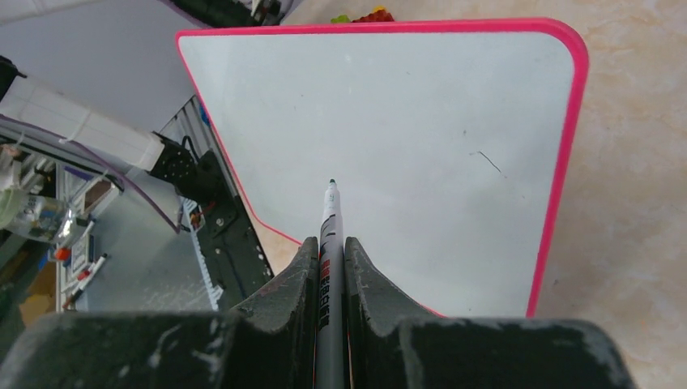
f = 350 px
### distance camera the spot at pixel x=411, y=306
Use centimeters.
about 7.6 cm

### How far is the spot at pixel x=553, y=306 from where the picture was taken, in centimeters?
about 35.6 cm

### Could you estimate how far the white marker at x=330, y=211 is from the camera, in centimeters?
about 15.9 cm

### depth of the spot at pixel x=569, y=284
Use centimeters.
about 35.5 cm

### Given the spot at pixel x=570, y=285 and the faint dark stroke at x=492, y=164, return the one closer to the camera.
the faint dark stroke at x=492, y=164

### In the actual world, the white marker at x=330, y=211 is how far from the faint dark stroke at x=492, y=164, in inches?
about 5.1 in

